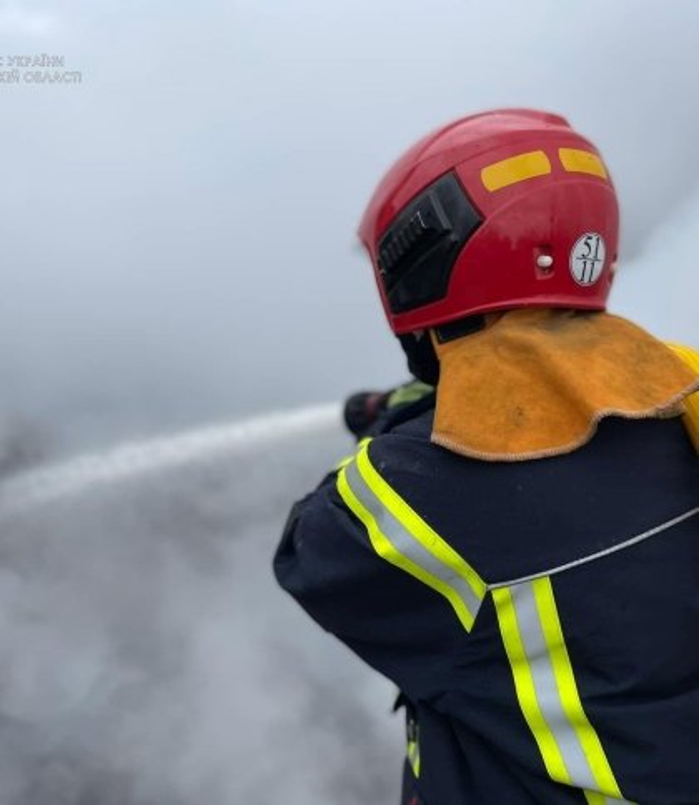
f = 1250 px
Operator: Measure the width of the red helmet near (493, 220) from the image. I need it in feet.
Robot: Best guess: 0.9 feet.
